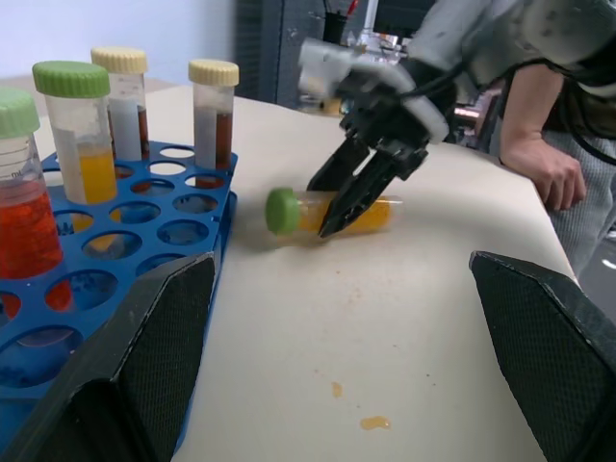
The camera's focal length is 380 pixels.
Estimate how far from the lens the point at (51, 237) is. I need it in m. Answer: 0.17 m
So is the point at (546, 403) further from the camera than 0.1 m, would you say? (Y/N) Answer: N
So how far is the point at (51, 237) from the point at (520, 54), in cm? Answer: 29 cm
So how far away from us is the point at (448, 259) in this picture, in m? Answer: 0.31 m
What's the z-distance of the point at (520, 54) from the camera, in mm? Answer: 251 mm
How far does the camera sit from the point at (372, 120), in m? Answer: 0.25 m
